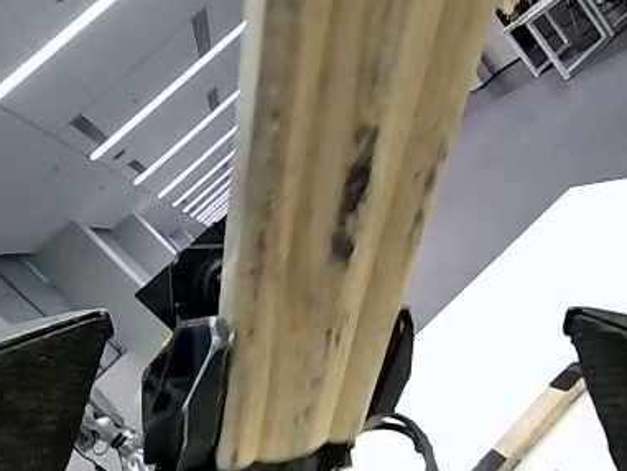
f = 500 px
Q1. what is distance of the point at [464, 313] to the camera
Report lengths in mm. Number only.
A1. 673

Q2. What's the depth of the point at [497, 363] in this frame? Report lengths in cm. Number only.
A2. 51.7

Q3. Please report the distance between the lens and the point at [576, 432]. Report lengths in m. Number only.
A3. 0.359

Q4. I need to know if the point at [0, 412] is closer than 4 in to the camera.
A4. yes

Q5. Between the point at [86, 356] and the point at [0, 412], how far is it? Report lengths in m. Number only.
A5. 0.021

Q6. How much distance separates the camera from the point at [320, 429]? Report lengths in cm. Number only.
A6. 15.4

